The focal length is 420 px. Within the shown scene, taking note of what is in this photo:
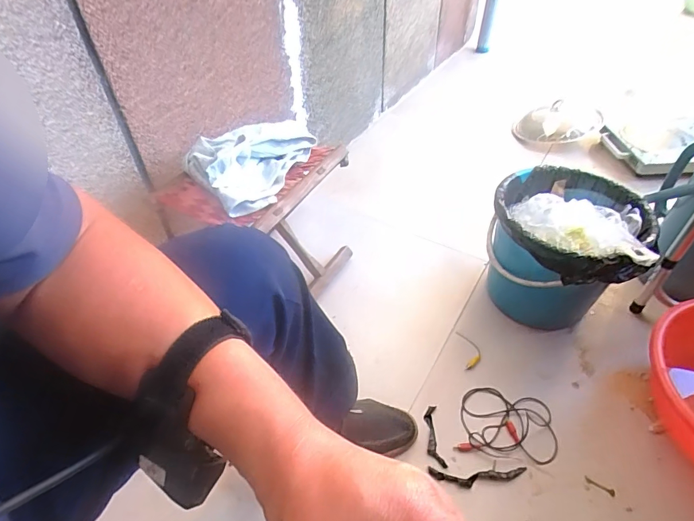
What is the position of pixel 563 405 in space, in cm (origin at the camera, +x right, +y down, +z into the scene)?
(38.6, 26.0, 75.7)

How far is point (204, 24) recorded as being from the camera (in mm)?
788

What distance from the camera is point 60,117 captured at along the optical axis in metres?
0.66

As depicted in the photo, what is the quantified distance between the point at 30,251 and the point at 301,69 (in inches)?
40.05

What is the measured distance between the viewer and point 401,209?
6.104 ft

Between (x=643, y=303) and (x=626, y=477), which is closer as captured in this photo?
(x=626, y=477)

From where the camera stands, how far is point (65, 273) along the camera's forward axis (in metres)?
0.26

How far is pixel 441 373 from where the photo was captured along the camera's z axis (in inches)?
32.34

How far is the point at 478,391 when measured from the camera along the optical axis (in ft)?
2.59

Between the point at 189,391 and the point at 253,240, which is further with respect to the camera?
the point at 253,240

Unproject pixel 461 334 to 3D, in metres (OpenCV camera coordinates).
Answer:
(0.237, 0.152, 0.873)

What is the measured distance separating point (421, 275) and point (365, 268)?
0.13 m

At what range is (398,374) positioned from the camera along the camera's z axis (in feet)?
2.71

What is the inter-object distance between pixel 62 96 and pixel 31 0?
128mm

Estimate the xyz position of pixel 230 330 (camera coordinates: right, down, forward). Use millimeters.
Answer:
(-75, 45, 272)

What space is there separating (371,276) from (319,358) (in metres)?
0.52

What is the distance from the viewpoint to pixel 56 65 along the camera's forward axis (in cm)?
62.2

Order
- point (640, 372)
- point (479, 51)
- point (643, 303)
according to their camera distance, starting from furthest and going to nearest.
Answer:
point (479, 51) > point (643, 303) > point (640, 372)

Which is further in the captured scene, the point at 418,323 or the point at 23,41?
the point at 418,323

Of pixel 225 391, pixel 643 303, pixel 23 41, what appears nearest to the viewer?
pixel 225 391

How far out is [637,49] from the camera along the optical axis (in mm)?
1268

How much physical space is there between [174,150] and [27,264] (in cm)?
68.5

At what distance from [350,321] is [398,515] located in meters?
0.73
